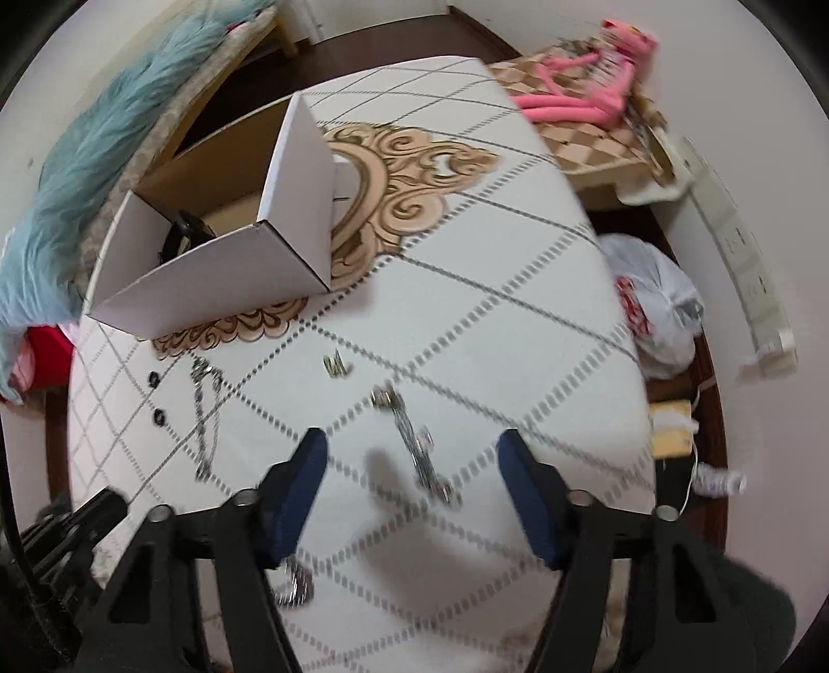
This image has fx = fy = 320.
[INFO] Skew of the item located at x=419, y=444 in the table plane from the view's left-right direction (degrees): 61
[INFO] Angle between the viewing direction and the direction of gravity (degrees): 20
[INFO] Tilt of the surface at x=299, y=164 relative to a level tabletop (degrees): 89
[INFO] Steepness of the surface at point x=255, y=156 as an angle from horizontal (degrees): 87
